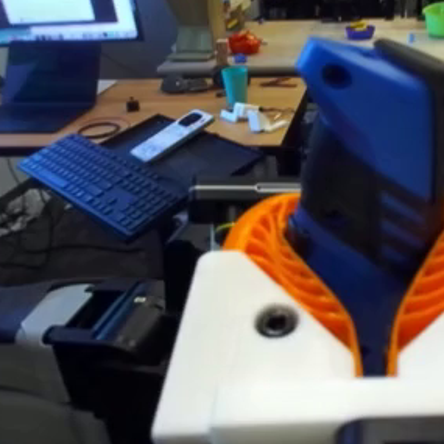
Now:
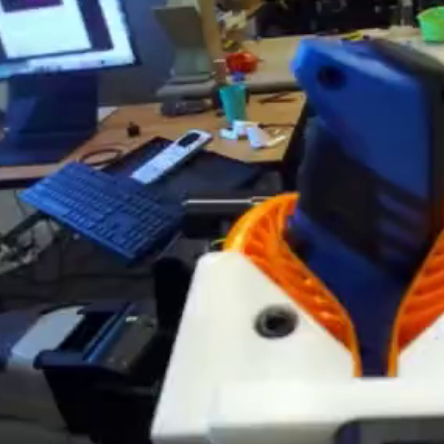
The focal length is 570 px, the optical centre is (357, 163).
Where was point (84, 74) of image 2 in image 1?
[86, 45]
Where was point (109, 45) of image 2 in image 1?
[113, 18]
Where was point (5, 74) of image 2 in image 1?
[6, 39]
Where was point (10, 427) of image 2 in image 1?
[14, 397]
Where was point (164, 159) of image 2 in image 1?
[164, 138]
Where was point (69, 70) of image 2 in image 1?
[70, 40]
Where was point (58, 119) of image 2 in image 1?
[57, 89]
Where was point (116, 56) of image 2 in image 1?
[118, 30]
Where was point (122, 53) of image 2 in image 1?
[125, 27]
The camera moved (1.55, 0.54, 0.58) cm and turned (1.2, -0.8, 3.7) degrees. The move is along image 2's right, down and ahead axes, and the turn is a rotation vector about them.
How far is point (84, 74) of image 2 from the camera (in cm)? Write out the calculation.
In image 1: (86, 45)
Lens distortion: small
Corrected for the turn = (86, 45) rotated by (-1.2, 0.8, -3.7) degrees = (90, 75)
Parallax in x = 90 − 84 = 6 px, too small to triangulate
Estimated depth ≈ 175.0 cm
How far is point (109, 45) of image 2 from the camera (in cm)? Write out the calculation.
In image 1: (113, 18)
Lens distortion: small
Corrected for the turn = (113, 18) rotated by (-1.2, 0.8, -3.7) degrees = (115, 47)
Parallax in x = 115 − 109 = 6 px, too small to triangulate
Estimated depth ≈ 169.5 cm
